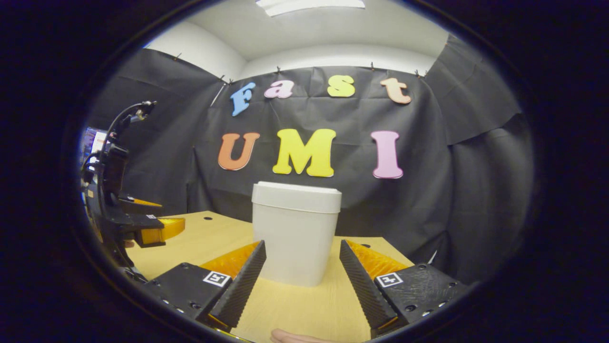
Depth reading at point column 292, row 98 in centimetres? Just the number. 92.2
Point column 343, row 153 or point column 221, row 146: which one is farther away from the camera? point column 221, row 146
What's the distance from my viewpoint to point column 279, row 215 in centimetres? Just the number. 30.5
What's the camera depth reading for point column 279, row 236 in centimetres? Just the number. 30.7
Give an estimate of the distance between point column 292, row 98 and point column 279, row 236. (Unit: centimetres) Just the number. 97.9
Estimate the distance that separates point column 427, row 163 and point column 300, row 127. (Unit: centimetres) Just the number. 79.1
